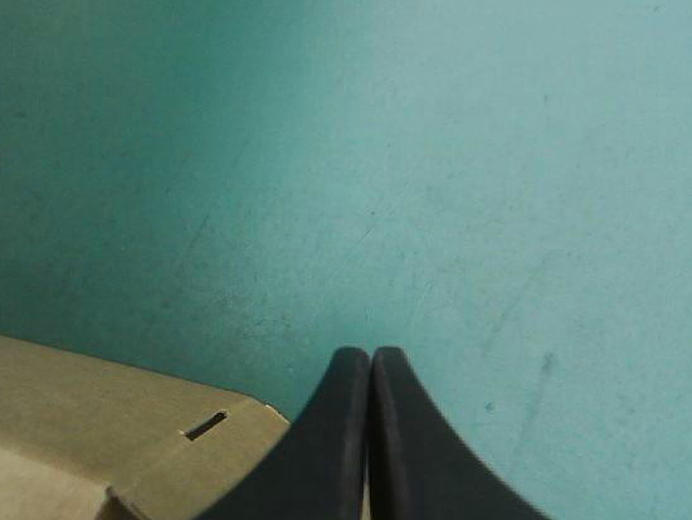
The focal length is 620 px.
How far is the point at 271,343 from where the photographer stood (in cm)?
32.2

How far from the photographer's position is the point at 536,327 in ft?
1.05

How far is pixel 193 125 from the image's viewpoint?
0.34 metres

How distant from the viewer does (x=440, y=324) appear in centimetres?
32.3

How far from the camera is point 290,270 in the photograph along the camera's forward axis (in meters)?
0.33

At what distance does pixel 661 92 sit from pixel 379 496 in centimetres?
32.3

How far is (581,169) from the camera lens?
333 mm

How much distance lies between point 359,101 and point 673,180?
6.91 inches

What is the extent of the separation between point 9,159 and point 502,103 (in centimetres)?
26.8

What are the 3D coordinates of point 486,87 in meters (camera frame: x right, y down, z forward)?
(0.078, -0.096, 0.340)

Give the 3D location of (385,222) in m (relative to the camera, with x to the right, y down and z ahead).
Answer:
(0.021, -0.020, 0.330)

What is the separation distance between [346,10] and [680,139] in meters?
0.20

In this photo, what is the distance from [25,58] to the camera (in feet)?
1.13

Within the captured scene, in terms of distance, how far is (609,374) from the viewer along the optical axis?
31.8 centimetres

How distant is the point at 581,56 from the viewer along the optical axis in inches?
13.49

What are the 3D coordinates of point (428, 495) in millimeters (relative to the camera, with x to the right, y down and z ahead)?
(10, 27, 73)

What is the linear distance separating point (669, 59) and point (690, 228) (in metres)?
0.10

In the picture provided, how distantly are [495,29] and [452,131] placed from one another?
0.07 metres
